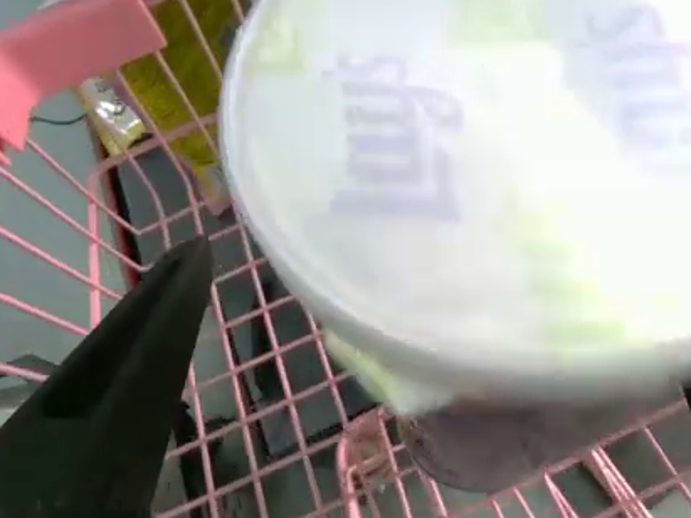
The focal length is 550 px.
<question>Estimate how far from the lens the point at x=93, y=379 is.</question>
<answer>8.8cm.</answer>
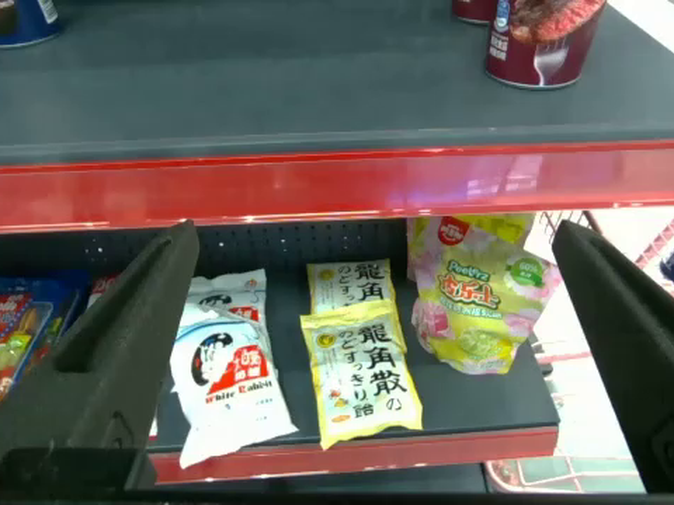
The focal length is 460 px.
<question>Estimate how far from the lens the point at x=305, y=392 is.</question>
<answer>59.2cm.</answer>
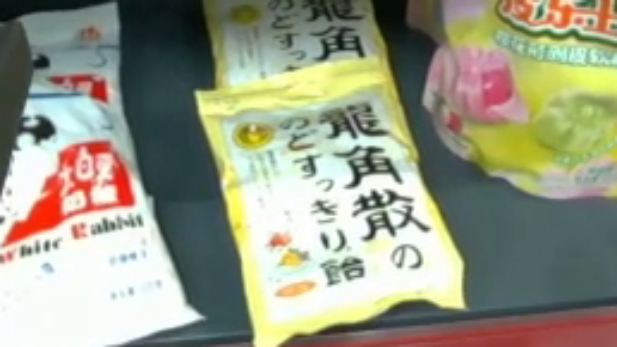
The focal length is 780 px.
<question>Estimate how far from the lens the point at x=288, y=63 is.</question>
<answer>54.9cm.</answer>
